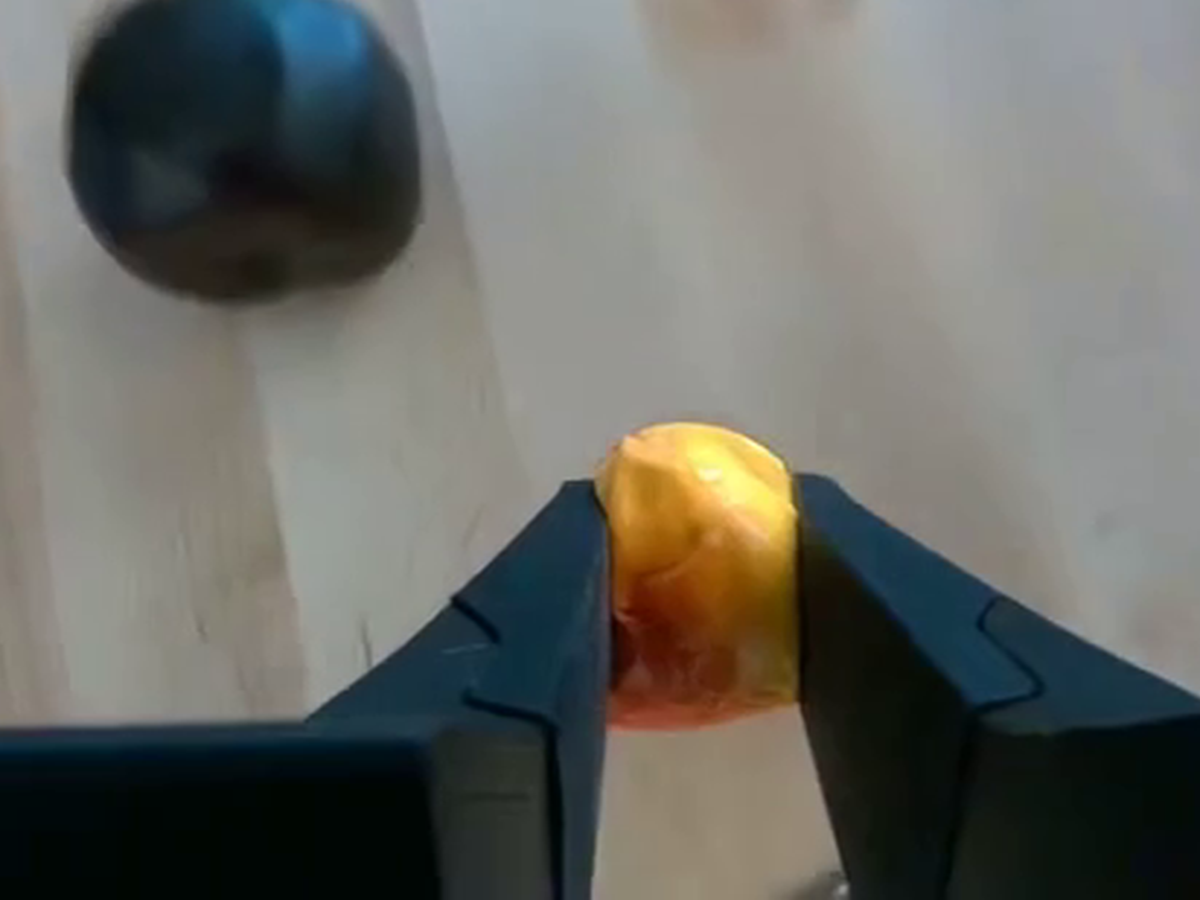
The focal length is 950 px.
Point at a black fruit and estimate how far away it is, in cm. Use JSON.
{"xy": [243, 167], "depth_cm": 14.0}
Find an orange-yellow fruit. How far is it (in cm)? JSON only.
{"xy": [691, 479], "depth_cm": 9.7}
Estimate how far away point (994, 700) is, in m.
0.06
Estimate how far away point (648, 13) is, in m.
0.19
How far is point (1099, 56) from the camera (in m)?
0.18
